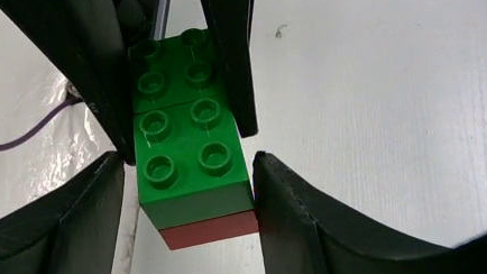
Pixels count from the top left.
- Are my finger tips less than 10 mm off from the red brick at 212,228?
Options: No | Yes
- No
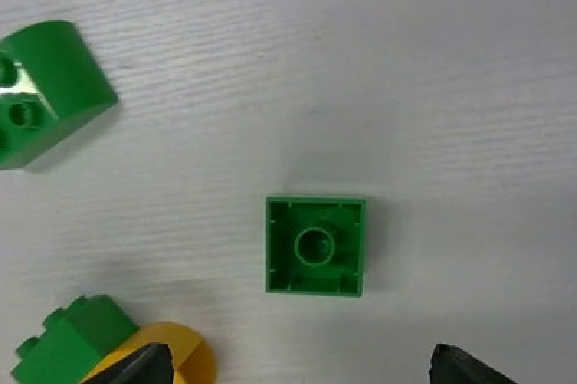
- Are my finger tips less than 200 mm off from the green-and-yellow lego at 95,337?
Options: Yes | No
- Yes
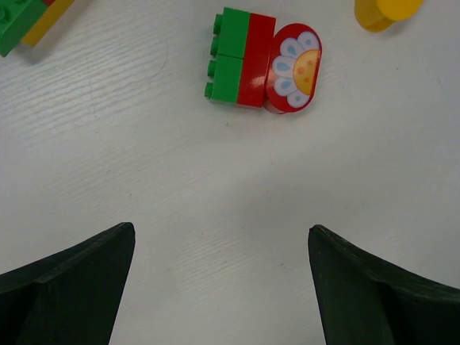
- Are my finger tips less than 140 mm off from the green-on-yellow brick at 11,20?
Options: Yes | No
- No
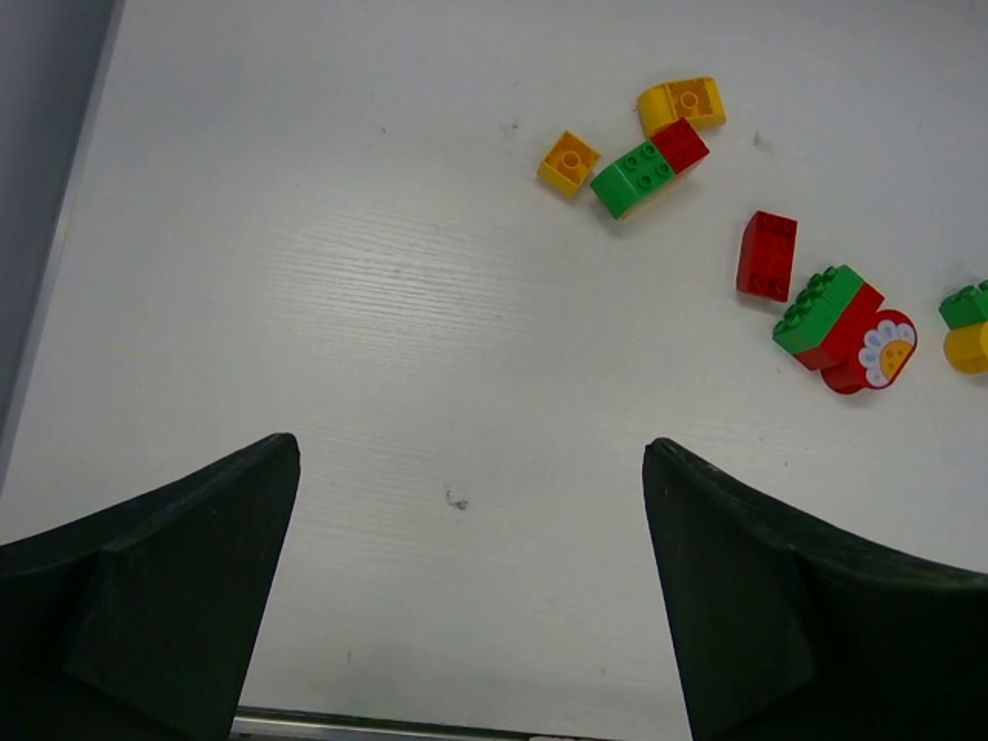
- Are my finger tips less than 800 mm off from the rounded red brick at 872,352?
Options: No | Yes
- Yes
